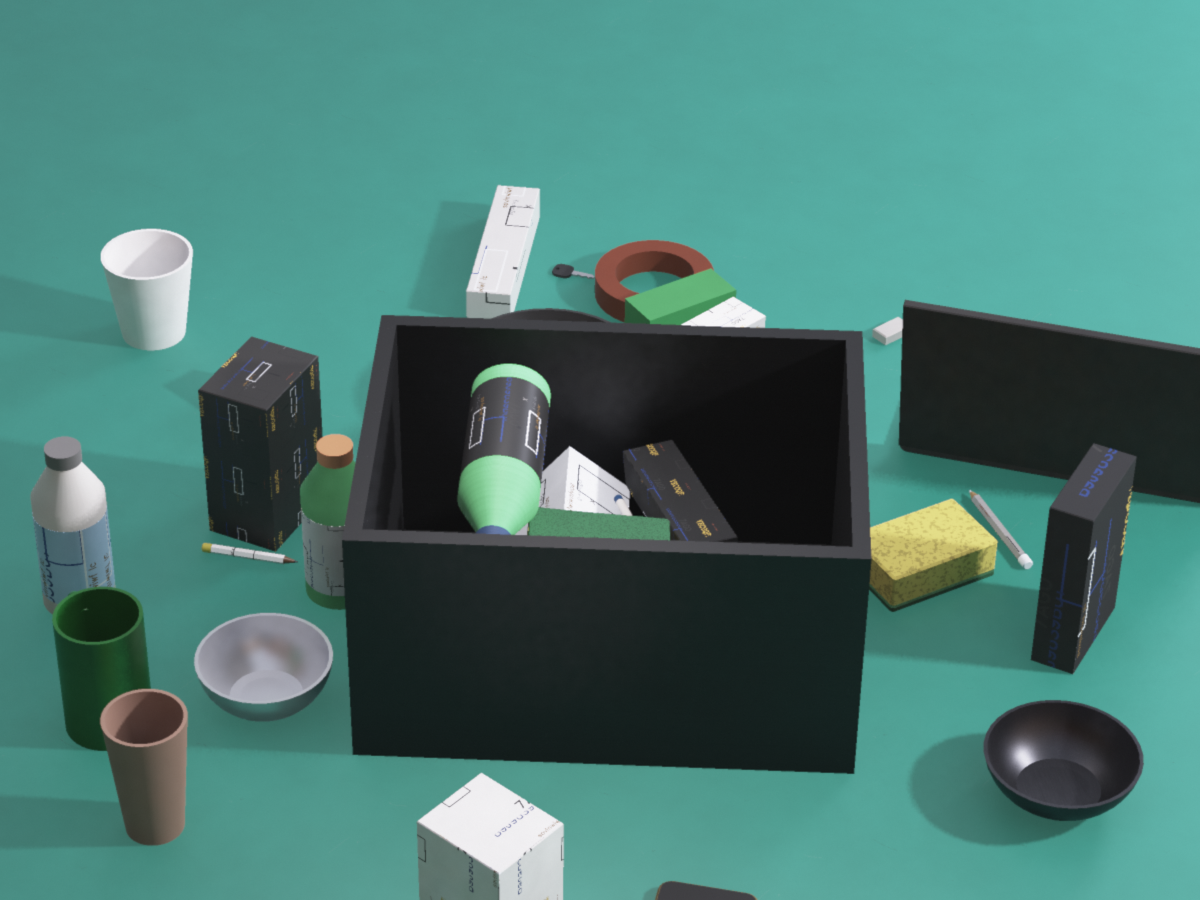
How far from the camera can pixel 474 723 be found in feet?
8.11

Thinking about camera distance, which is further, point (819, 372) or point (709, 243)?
point (709, 243)

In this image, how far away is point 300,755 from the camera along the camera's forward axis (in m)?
2.50

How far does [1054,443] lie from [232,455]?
0.72 metres

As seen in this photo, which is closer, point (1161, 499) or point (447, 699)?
point (447, 699)

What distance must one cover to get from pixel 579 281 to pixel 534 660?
69.3 centimetres

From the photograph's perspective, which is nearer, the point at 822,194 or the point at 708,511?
the point at 708,511

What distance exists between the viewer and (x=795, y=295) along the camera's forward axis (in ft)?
9.92

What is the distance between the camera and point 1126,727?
2.47 meters

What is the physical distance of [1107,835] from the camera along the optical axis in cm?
243.3

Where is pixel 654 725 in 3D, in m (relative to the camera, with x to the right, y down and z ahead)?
(0.043, 0.217, 2.464)

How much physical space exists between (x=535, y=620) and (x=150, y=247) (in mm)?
735

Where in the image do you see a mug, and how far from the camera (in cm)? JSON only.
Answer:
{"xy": [98, 656], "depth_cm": 243.8}

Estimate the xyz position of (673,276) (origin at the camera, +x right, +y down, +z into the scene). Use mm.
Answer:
(72, -169, 3047)

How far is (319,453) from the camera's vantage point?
2567mm

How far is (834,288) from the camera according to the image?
3.03 metres

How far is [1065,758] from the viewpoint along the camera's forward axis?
2.50 meters

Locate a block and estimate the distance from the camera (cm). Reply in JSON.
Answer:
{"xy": [888, 331], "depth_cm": 295.8}

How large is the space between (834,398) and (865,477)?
196 millimetres
